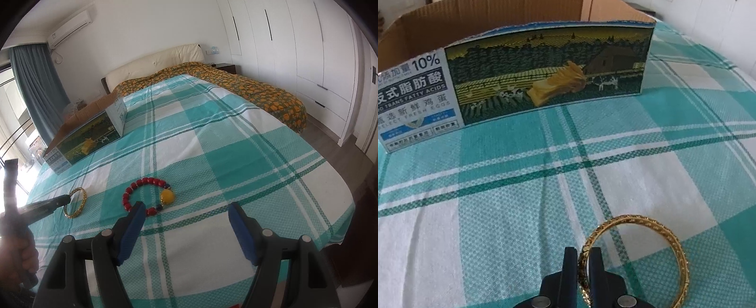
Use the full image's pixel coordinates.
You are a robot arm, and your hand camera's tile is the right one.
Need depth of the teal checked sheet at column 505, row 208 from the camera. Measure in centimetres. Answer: 14.9 cm
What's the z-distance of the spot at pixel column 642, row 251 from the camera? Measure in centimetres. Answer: 13.1 cm
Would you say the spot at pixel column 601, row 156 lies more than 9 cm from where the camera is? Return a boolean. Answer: true
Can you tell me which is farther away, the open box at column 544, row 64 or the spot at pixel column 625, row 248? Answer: the open box at column 544, row 64
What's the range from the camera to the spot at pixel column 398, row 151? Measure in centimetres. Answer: 18.4 cm
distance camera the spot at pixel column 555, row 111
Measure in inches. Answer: 8.7 in
